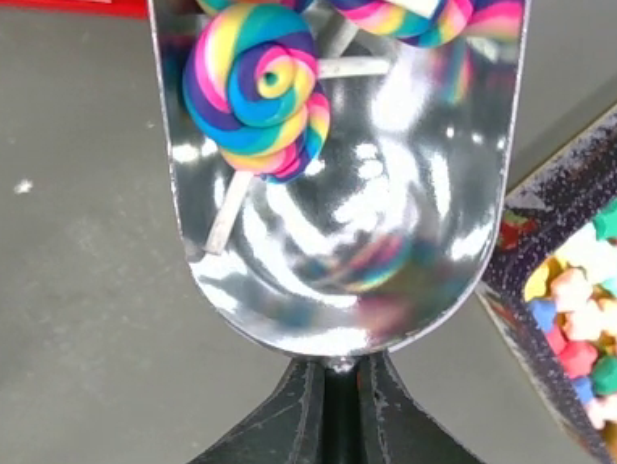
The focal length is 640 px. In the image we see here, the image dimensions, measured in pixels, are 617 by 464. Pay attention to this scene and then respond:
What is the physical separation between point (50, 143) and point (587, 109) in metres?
0.25

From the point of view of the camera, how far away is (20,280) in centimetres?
25.6

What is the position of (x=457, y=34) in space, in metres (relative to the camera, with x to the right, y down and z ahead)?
(0.025, -0.033, 0.107)

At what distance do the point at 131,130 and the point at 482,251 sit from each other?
0.571ft

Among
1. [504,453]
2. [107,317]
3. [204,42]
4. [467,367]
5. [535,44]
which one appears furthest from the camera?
[504,453]

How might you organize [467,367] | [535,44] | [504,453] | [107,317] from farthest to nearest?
[504,453], [467,367], [535,44], [107,317]

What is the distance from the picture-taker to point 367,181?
0.12m

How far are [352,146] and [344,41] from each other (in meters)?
0.02

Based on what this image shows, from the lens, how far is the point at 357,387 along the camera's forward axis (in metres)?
0.12

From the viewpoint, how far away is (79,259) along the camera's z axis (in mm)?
261

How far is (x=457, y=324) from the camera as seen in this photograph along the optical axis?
32.5 centimetres

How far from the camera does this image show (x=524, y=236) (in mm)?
275

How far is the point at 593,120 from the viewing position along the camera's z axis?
31.5cm

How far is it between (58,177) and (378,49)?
0.577ft

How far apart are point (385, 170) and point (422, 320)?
2.9 centimetres

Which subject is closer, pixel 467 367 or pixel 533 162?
pixel 533 162

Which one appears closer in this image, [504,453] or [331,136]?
[331,136]

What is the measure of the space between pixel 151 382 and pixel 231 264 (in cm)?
18.7

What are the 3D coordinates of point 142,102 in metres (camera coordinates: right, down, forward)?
(-0.063, -0.049, 0.252)

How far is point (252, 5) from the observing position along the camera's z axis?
0.322 ft

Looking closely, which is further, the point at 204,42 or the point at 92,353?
the point at 92,353

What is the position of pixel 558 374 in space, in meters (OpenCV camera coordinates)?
(0.119, 0.068, 0.289)

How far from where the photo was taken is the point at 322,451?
8.5cm
